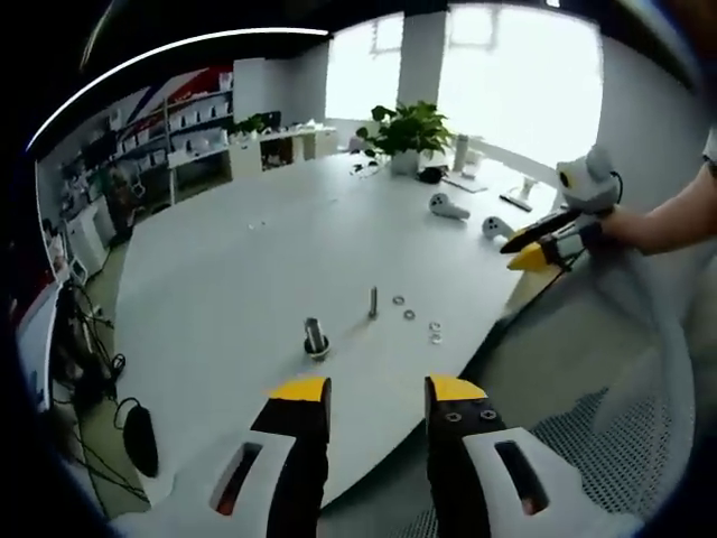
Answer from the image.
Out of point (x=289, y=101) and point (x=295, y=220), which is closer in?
Point (x=295, y=220) sits closer.
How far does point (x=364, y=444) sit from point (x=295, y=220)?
About 56.9cm, straight-line.
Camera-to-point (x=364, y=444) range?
Approximately 22.5cm.
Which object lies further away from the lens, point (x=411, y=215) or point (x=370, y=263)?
Point (x=411, y=215), it's more distant.
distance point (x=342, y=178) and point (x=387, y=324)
About 75.1cm, straight-line.
